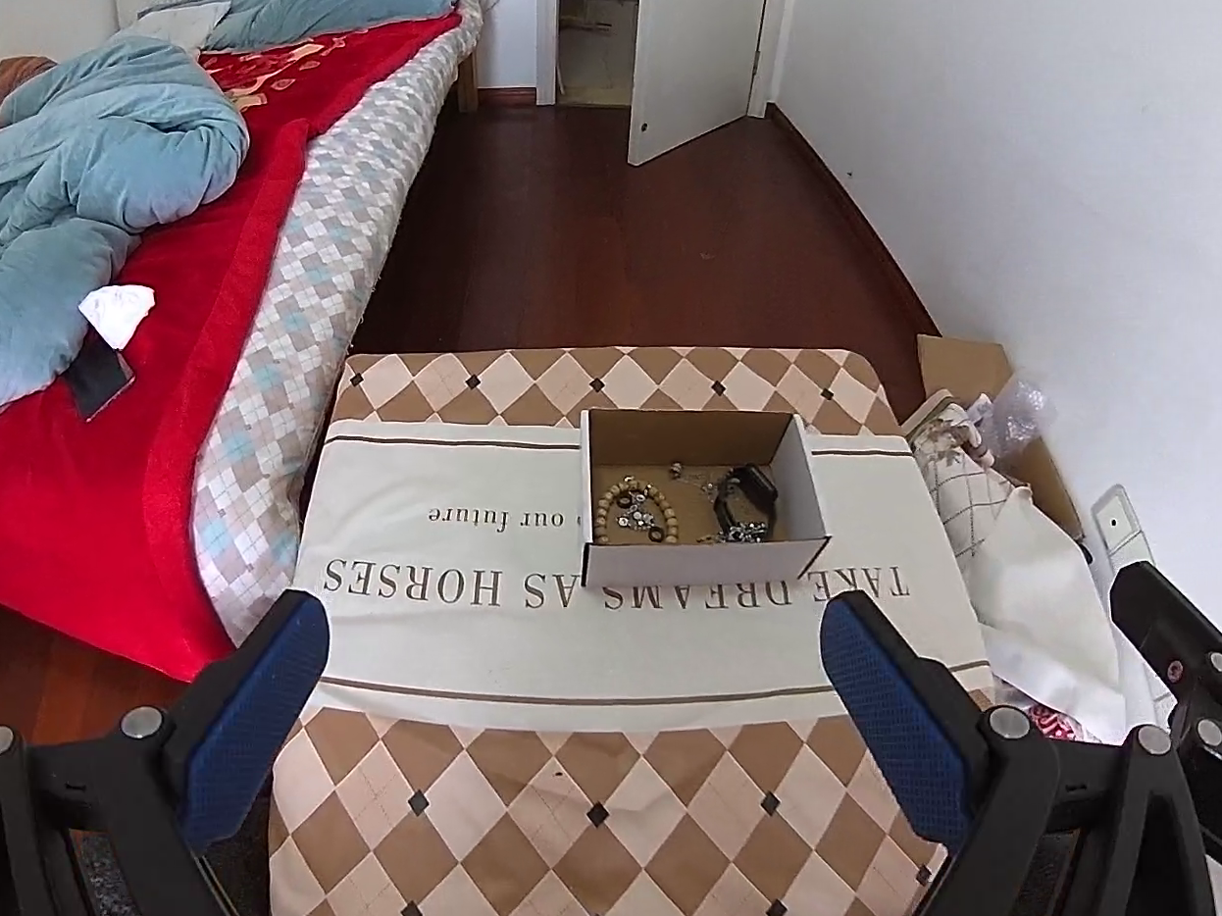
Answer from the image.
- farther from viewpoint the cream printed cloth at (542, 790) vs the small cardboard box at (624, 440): the small cardboard box
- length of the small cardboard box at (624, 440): 196 millimeters
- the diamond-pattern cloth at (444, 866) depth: 309 millimeters
